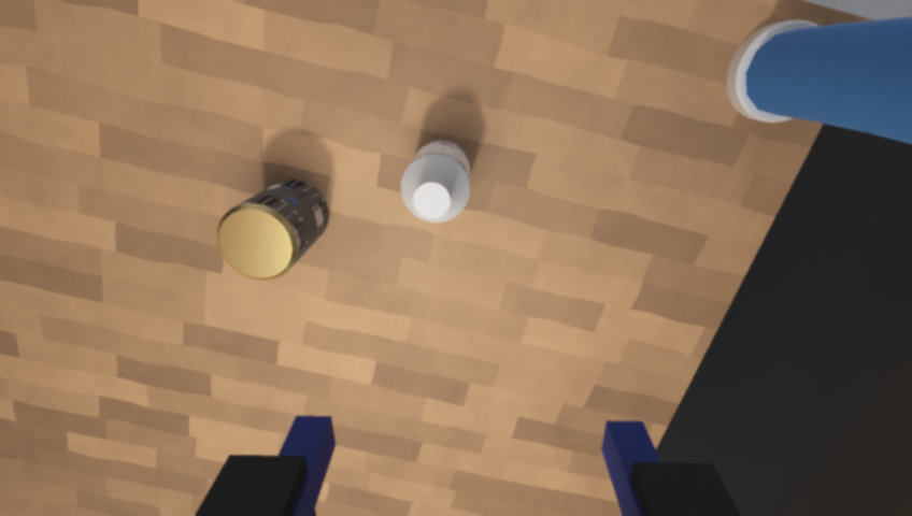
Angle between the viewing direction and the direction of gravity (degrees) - 22 degrees
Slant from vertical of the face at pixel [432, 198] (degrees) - 90 degrees
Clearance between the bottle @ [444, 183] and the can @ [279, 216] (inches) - 4.0 inches
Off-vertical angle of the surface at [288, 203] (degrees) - 0 degrees
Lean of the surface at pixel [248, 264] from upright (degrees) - 90 degrees
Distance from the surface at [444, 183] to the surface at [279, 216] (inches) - 5.9 inches
